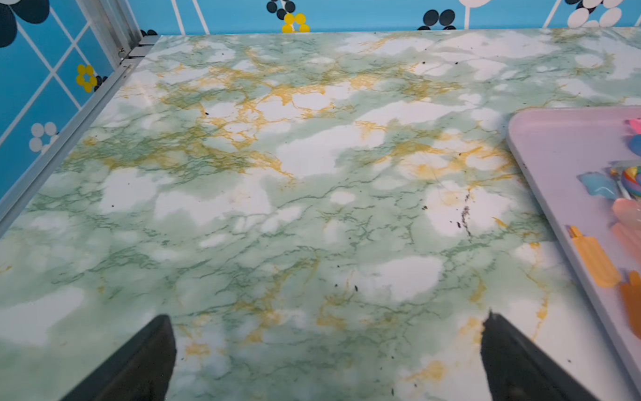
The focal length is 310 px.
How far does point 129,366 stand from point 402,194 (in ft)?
0.614

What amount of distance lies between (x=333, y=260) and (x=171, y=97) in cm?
23.0

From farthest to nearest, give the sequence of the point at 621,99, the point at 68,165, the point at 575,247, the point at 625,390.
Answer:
the point at 621,99, the point at 68,165, the point at 575,247, the point at 625,390

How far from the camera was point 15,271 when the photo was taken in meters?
0.208

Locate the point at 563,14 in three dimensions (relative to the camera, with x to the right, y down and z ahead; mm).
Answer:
(324, -233, 390)

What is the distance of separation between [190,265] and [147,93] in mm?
201

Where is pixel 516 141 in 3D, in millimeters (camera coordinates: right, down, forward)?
(153, -44, 242)

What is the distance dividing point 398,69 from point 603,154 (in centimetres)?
18.7

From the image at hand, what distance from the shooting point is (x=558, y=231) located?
7.97 inches

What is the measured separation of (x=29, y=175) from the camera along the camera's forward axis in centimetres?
28.4

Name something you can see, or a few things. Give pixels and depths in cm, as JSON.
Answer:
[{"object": "tray", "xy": [557, 141], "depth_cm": 25.4}]

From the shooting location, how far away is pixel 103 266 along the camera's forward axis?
0.209 meters

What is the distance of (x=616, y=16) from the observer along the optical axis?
390 millimetres

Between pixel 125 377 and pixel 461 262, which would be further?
pixel 461 262

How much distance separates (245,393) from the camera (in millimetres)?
170

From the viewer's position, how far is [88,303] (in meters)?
0.196

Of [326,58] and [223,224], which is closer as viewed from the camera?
[223,224]

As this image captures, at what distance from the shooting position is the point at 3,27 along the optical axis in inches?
10.45
